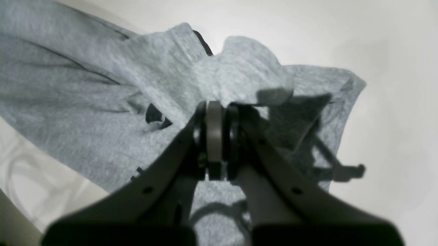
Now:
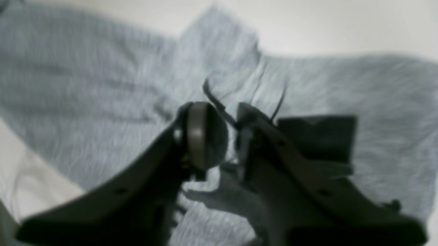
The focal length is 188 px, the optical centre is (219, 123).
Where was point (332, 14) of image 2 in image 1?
[265, 31]
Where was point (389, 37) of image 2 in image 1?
[303, 51]
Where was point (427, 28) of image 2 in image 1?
[328, 45]
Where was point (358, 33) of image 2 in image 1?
[282, 47]
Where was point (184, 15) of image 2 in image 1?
[151, 22]
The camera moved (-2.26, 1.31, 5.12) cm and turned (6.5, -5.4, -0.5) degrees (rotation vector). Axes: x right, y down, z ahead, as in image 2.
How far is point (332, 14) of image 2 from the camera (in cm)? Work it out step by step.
Match in image 1: (265, 31)
Lens distortion: small
Corrected for the turn = (265, 31) rotated by (-6.5, 5.4, 0.5) degrees = (282, 55)
Shift in x = 282 − 332 = -50 px
Pixels from centre = 282 − 219 = 63 px
Depth = (focal length × move right − pixels from centre × move ahead) ÷ shift = (188 × (-2.26) − 63 × 5.12) ÷ (-50) = (-424.88 − 322.56) ÷ (-50) = -747.44 ÷ (-50) = 14.9 cm
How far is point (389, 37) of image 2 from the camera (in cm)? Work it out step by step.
Match in image 1: (303, 51)
Lens distortion: small
Corrected for the turn = (303, 51) rotated by (-6.5, 5.4, 0.5) degrees = (322, 73)
Shift in x = 322 − 389 = -67 px
Pixels from centre = 322 − 219 = 103 px
Depth = (focal length × move right − pixels from centre × move ahead) ÷ shift = (188 × (-2.26) − 103 × 5.12) ÷ (-67) = (-424.88 − 527.36) ÷ (-67) = -952.24 ÷ (-67) = 14.2 cm
